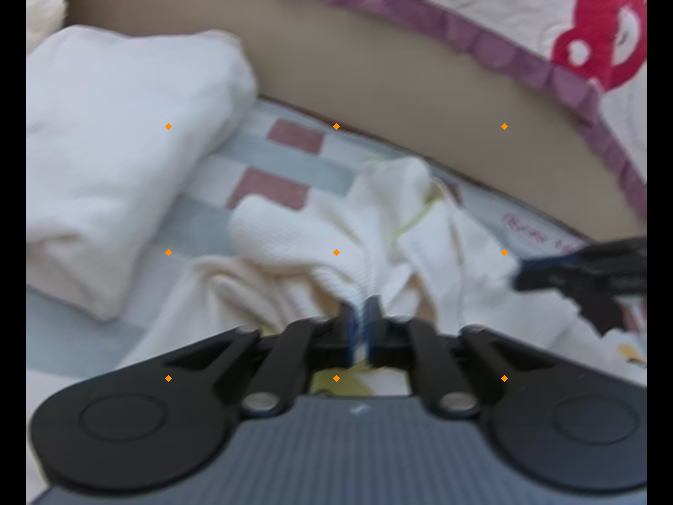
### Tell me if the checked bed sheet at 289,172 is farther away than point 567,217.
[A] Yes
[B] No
B

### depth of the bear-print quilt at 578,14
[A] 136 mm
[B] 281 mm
B

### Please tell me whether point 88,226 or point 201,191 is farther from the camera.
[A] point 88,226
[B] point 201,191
B

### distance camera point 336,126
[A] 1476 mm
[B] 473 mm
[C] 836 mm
B

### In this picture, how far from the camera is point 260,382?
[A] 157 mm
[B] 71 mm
B

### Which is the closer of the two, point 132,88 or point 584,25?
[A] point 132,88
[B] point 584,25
A

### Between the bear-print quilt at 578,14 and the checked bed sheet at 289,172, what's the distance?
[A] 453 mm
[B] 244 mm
A

